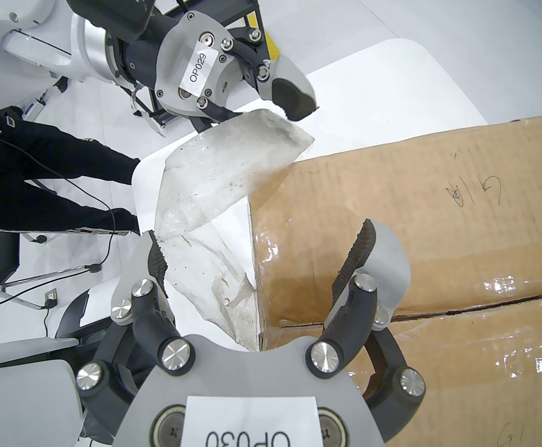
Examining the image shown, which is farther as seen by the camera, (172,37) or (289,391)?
(172,37)

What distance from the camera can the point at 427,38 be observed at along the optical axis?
945 mm

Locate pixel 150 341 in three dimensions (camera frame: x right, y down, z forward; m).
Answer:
(-0.035, 0.040, 0.063)

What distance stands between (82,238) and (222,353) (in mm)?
1574

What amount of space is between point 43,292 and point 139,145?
110.1 centimetres

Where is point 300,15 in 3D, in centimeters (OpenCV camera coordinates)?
(24.9, -122.4, 116.8)

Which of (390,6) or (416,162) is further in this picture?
(390,6)

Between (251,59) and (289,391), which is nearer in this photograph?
(289,391)

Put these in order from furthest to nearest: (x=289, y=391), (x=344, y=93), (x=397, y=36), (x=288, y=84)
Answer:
(x=397, y=36) > (x=344, y=93) > (x=288, y=84) > (x=289, y=391)

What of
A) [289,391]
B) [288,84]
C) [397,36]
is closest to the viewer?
[289,391]

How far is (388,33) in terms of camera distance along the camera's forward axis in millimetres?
1005

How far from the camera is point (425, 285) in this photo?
119 millimetres

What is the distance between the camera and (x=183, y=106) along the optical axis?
15.6cm

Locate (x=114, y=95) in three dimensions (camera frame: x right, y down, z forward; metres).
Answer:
(-1.060, -0.877, 1.437)

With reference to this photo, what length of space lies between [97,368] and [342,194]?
0.508 feet

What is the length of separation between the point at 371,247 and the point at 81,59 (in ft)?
0.785

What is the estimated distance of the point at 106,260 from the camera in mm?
1126

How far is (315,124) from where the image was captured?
337mm

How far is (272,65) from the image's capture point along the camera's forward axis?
0.154 metres

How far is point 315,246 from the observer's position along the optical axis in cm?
14.2

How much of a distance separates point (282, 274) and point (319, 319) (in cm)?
3.7

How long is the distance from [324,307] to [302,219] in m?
0.061

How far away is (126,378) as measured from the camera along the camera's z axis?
0.067 metres
